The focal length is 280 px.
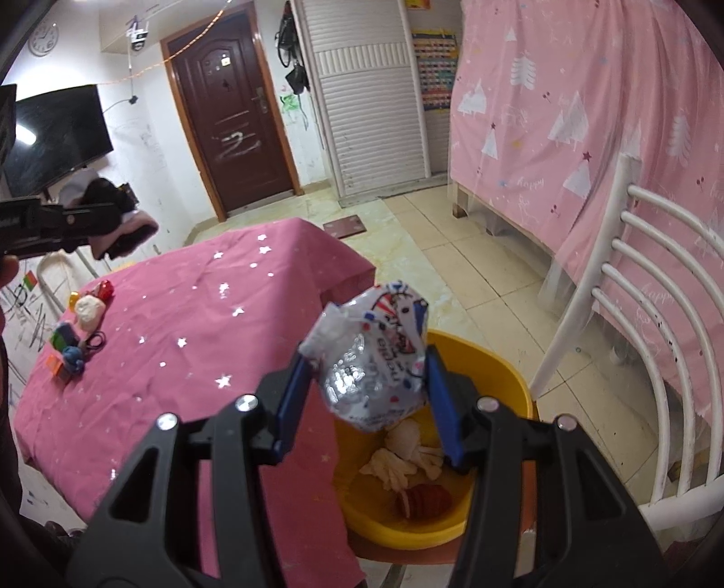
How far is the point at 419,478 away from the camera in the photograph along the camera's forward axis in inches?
13.97

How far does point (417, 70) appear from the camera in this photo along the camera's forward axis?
153.8 centimetres

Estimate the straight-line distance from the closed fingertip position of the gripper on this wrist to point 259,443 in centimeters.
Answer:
7.2

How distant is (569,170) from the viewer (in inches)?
30.34

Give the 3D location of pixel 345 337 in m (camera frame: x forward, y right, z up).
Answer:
(0.104, -0.008, -0.019)

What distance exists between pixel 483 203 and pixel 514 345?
2.529ft

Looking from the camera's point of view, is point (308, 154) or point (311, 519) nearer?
point (311, 519)

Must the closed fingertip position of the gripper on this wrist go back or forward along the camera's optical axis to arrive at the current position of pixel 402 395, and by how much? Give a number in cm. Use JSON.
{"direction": "back", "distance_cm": 3.3}

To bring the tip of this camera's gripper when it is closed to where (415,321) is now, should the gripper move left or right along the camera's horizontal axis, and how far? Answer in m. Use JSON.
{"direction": "right", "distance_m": 0.018}

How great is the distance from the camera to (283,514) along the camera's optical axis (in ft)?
0.382

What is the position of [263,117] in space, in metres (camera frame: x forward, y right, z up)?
(2.039, -0.922, 1.495)

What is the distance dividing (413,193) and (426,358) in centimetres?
216.2

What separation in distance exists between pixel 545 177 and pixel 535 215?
174 millimetres

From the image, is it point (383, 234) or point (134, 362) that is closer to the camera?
point (134, 362)

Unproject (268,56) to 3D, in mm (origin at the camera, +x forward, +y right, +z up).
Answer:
(1639, -832, 1927)

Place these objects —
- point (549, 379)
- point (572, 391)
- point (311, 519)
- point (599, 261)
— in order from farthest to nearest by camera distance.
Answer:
point (572, 391) → point (549, 379) → point (599, 261) → point (311, 519)

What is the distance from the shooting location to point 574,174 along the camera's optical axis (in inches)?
29.67

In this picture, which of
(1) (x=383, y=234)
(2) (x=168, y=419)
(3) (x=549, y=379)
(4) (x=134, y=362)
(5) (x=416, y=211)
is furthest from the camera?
(5) (x=416, y=211)

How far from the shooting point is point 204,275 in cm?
28.4

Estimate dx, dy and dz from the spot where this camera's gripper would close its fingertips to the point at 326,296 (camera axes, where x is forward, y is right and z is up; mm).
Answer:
(287, -61, 20)

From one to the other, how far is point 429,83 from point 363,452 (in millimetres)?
2222

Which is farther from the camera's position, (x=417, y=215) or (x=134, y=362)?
(x=417, y=215)

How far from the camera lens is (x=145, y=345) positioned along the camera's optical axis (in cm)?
21.1

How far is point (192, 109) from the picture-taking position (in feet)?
5.776

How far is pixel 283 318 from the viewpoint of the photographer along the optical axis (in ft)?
0.733

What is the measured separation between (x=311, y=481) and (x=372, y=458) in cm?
25.7

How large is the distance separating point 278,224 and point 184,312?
0.531ft
